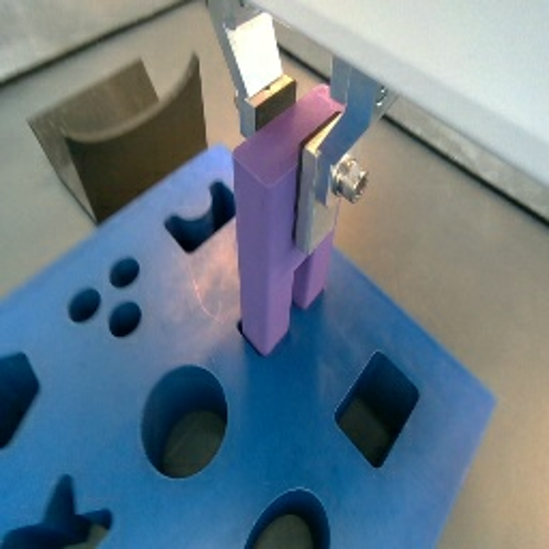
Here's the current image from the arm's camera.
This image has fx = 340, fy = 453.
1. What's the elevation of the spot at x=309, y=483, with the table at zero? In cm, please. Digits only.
5.1
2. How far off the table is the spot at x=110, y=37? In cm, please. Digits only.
0.0
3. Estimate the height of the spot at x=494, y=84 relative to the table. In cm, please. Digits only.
18.7
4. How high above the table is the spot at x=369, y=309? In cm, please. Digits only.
5.0
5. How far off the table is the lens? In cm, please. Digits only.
21.6
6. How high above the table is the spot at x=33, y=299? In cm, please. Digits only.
5.0
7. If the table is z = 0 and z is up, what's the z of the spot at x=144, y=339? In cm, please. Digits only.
5.0
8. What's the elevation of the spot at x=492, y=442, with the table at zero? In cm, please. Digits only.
0.0
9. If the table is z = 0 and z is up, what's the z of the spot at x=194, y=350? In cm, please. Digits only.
5.0
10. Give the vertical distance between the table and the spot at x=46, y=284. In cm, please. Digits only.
5.0
